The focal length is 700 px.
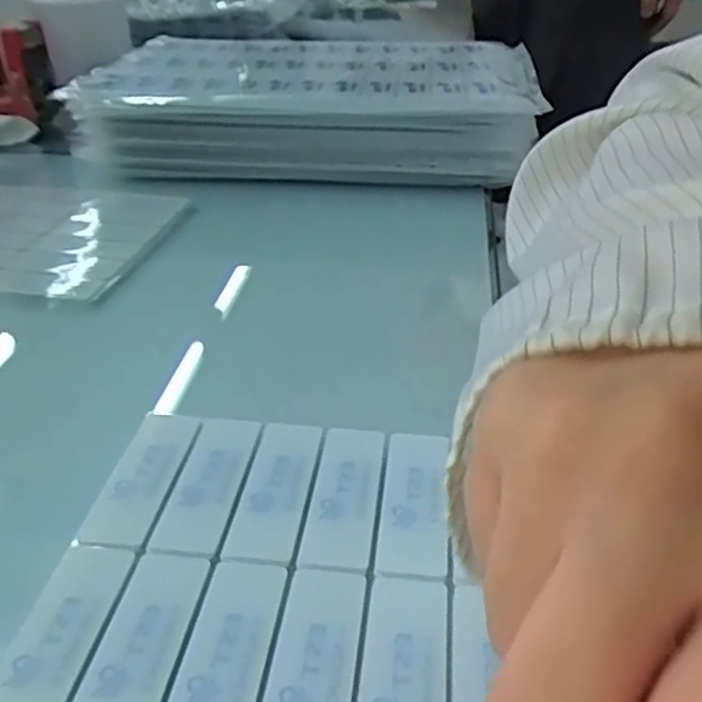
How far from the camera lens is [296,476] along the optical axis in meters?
0.23

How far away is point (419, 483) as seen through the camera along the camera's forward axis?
8.89 inches

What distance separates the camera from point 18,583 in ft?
3.73

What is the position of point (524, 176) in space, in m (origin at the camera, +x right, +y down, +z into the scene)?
(0.077, -0.078, 0.314)

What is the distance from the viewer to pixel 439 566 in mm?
198

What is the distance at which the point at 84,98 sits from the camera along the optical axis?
0.44 m

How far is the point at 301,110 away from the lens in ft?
1.39

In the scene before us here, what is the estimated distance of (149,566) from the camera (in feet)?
0.65

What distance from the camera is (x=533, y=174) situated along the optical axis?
31.0cm

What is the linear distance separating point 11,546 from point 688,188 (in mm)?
1186

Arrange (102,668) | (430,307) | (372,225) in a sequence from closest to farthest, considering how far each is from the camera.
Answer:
1. (102,668)
2. (372,225)
3. (430,307)

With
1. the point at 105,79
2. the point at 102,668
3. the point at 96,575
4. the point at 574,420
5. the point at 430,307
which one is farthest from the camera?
the point at 430,307

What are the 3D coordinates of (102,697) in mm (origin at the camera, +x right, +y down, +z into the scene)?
(-58, 81, 165)

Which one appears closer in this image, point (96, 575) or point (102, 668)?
point (102, 668)

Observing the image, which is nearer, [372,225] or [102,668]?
[102,668]

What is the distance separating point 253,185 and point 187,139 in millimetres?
53

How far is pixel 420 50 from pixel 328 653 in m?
0.48

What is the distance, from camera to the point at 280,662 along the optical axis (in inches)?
6.83

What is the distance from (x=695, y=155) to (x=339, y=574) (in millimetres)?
180

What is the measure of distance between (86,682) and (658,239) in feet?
0.54

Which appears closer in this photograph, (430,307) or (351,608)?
(351,608)

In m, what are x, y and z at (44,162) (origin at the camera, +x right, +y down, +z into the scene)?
(-0.237, -0.146, 0.544)
